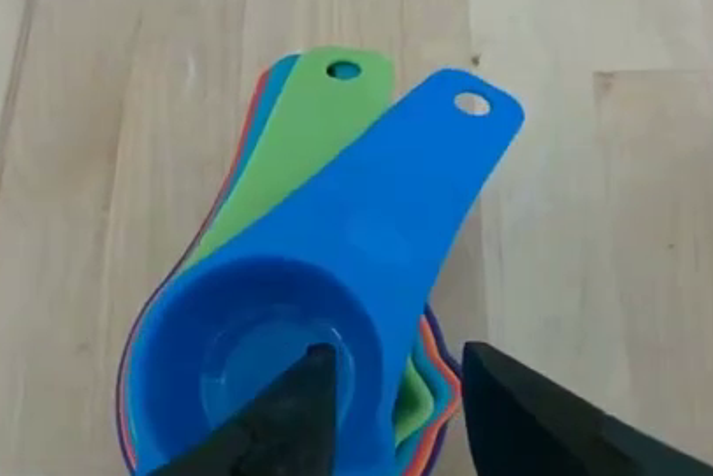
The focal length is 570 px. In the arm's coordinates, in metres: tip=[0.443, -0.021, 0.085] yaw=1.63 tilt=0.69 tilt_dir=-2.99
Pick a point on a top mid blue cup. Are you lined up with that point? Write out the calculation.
Top mid blue cup: pixel (306, 325)
Spot straight below the gripper: (396, 374)
Gap right in the image ~ -0.020 m
Gap up in the image ~ 0.012 m
Image right, in the arm's axes = (cos(yaw), sin(yaw)) = (cos(1.63), sin(1.63)) = (-0.059, 0.998)
Image up, in the arm's axes = (-sin(yaw), cos(yaw)) = (-0.998, -0.059)
Move = gap right * image right + gap up * image up = -0.020 * (-0.059, 0.998) + 0.012 * (-0.998, -0.059) = (-0.011, -0.021) m
Goal = tip + move = (0.443, -0.021) + (-0.011, -0.021) = (0.432, -0.042) m
Distance to move = sqrt((-0.011)**2 + (-0.021)**2) = 0.024 m
Lined up (within 0.02 m)? 0.024 >= 0.02, so no
